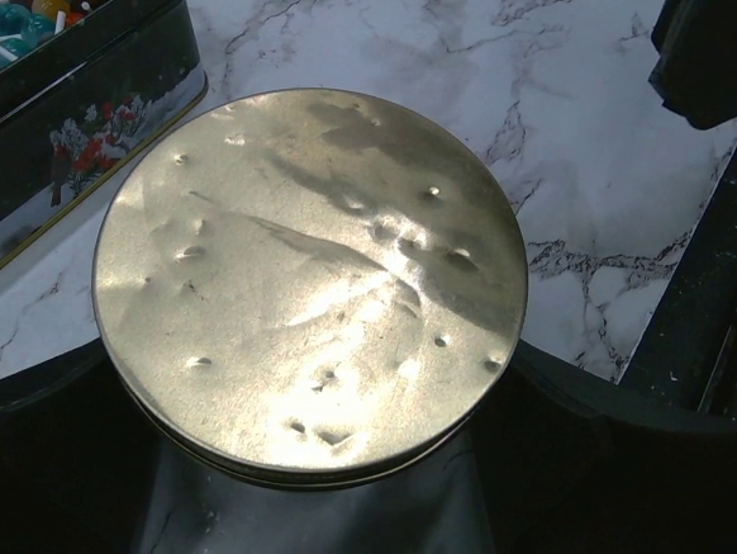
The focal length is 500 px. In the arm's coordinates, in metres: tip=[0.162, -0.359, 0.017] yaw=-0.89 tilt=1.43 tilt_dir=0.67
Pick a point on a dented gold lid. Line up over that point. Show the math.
Dented gold lid: pixel (307, 275)
Where the gripper would land: (313, 318)
Gap right in the picture ≈ -0.001 m
Gap up in the picture ≈ -0.019 m, ignoring height (the point only appears above the landing spot because of the viewpoint)
Picture right, in the arm's axes = (cos(yaw), sin(yaw)) = (cos(-0.89), sin(-0.89)) = (0.629, -0.777)
Picture up, in the arm's axes = (-sin(yaw), cos(yaw)) = (0.777, 0.629)
Move = gap right · picture right + gap up · picture up = -0.001 · (0.629, -0.777) + (-0.019) · (0.777, 0.629) = (-0.015, -0.011) m
Target = tip + move = (0.162, -0.359) + (-0.015, -0.011) = (0.147, -0.370) m
Distance to move = √((-0.015)² + (-0.011)²) = 0.019 m
Lined up before moving (within 0.02 m)? 0.019 < 0.02, so yes
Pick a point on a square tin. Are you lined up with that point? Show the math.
Square tin: pixel (66, 136)
Where the gripper would land: (313, 318)
Gap right in the picture ≈ -0.079 m
Gap up in the picture ≈ 0.051 m
Picture right, in the arm's axes = (cos(yaw), sin(yaw)) = (cos(-0.89), sin(-0.89)) = (0.629, -0.777)
Picture up, in the arm's axes = (-sin(yaw), cos(yaw)) = (0.777, 0.629)
Move = gap right · picture right + gap up · picture up = -0.079 · (0.629, -0.777) + 0.051 · (0.777, 0.629) = (-0.010, 0.093) m
Target = tip + move = (0.162, -0.359) + (-0.010, 0.093) = (0.152, -0.266) m
Distance to move = √((-0.010)² + 0.093²) = 0.094 m
Lined up (within 0.02 m)? 0.094 ≥ 0.02, so no
